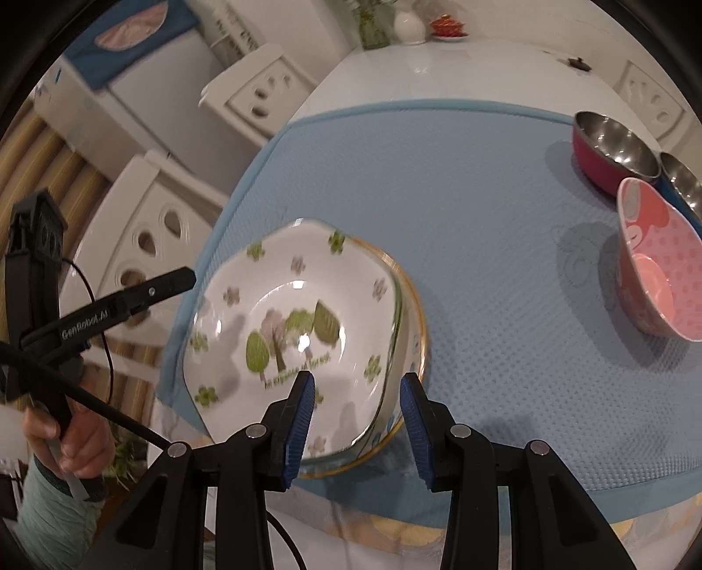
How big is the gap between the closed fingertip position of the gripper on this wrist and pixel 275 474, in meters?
0.072

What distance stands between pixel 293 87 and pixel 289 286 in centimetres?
66.2

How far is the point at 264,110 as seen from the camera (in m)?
0.468

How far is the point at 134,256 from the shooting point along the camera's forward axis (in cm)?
31.7

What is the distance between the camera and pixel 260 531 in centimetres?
4.1

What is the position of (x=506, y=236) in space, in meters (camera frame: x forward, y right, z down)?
(0.196, 0.128, -0.063)

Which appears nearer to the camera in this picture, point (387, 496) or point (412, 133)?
point (387, 496)

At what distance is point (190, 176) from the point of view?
38.1cm

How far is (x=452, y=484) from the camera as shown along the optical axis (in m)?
0.062

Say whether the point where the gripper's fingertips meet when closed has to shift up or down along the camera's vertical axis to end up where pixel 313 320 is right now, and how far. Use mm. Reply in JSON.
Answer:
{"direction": "up", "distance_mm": 29}

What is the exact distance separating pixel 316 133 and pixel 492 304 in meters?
0.349

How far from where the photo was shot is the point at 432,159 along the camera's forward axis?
0.252m

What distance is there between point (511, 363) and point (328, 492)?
0.528 ft

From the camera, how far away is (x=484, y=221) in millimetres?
207

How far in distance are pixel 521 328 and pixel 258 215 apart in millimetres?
306

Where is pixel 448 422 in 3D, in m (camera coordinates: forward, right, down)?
(0.080, 0.031, 0.037)

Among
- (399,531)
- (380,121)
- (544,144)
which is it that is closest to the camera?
(399,531)

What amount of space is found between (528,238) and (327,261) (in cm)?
16.8

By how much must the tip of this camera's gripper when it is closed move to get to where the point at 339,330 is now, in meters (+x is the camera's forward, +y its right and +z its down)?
(0.061, -0.011, -0.022)

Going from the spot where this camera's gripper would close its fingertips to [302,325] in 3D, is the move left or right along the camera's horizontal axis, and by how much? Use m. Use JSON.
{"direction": "left", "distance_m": 0.040}

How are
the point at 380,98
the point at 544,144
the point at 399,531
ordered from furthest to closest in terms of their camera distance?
the point at 380,98 > the point at 544,144 > the point at 399,531

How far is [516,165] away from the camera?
8.51 inches

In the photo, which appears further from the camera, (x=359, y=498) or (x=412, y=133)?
(x=412, y=133)

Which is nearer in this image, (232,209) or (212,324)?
(212,324)

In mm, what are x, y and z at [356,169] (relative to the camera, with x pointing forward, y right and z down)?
(282, 3, -162)

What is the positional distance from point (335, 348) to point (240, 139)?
0.508m

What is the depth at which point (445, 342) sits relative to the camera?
0.601ft
